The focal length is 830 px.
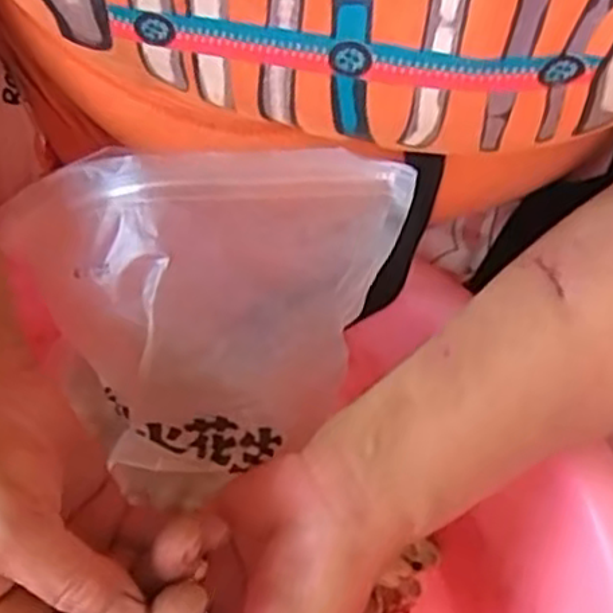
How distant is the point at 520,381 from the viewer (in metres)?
0.322

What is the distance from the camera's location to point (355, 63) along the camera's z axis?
265 millimetres

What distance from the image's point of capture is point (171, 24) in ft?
0.849

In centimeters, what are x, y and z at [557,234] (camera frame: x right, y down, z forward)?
(10.0, -3.0, 35.5)

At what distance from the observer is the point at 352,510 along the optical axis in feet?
1.045

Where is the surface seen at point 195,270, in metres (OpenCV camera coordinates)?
(-0.044, -0.014, 0.318)

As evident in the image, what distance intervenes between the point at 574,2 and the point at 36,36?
226 millimetres

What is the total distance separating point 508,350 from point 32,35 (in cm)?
24.1

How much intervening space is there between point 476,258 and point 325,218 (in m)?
0.114

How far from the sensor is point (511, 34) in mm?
249

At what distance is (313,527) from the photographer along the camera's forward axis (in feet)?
1.052

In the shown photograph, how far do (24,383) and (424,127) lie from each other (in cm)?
16.9

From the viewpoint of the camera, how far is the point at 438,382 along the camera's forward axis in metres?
0.334

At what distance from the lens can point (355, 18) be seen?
0.253m

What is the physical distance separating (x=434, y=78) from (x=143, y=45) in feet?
0.309

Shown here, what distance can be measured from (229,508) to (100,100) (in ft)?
0.613

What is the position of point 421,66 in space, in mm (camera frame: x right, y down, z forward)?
(34, -74, 262)

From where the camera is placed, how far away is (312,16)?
25.4 cm
